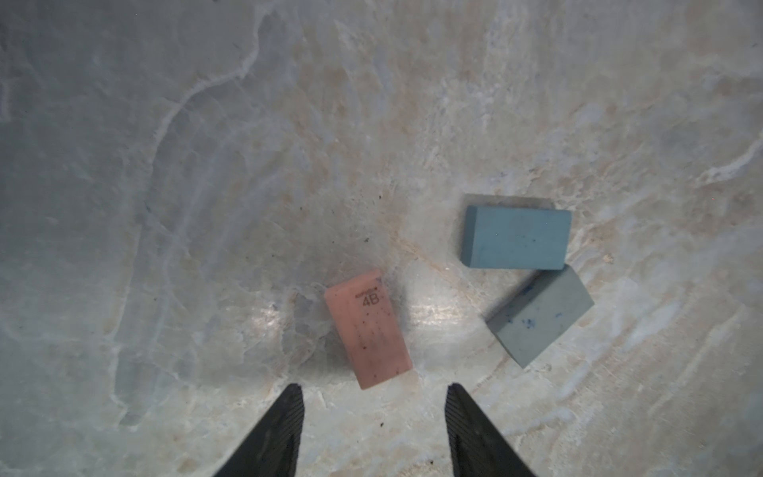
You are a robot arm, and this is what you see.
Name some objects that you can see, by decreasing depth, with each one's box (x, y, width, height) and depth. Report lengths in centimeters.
- gray eraser: [487, 265, 107, 103], 12.1 cm
- blue eraser: [461, 206, 110, 64], 11.1 cm
- pink eraser: [325, 270, 87, 119], 10.9 cm

